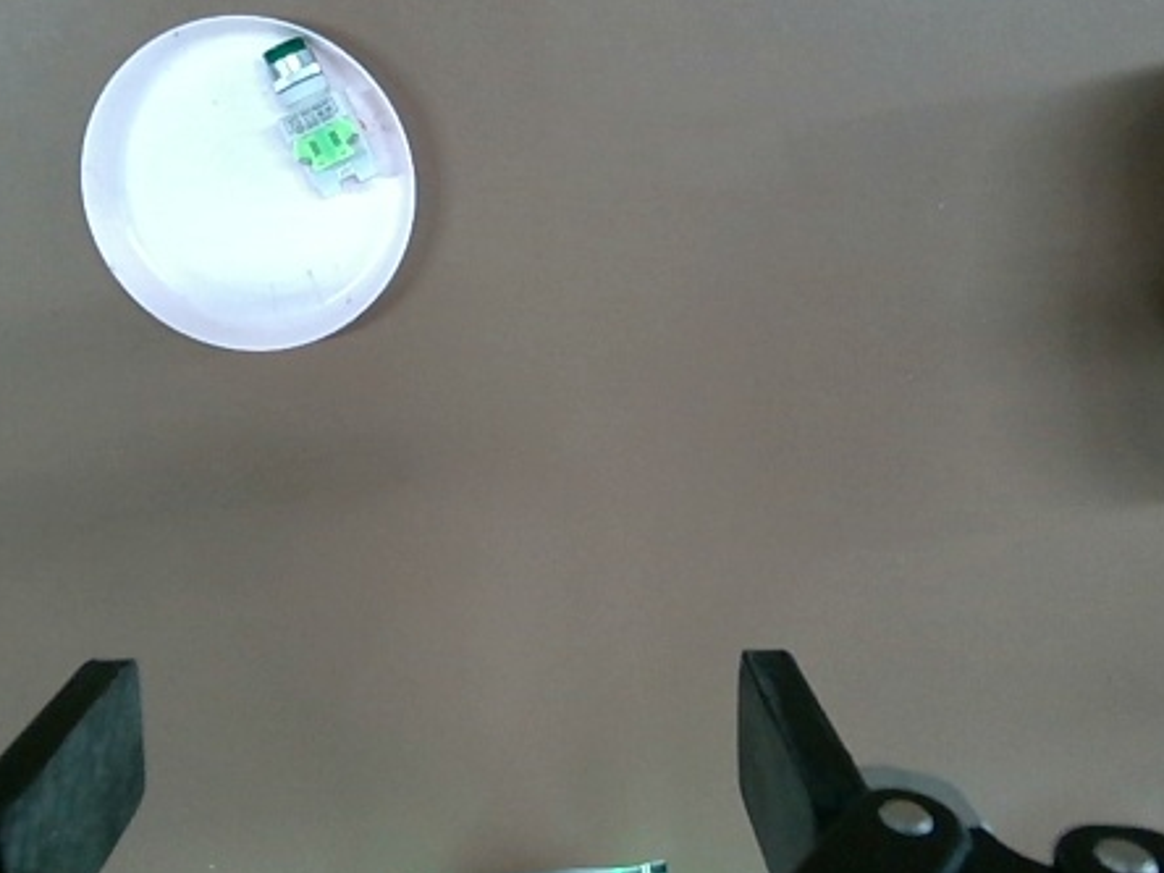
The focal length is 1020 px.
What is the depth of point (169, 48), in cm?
54.7
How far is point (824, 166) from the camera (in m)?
0.563
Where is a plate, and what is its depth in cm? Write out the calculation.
Pixel: (216, 229)
Edges: (247, 17), (247, 349)
Size in the image = 349 - 17 = 332 px
True size ~ 18.5 cm
Depth = focal length * true size / size in the image = 1020 * 18.5 / 332 = 56.8 cm
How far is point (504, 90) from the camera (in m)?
0.558
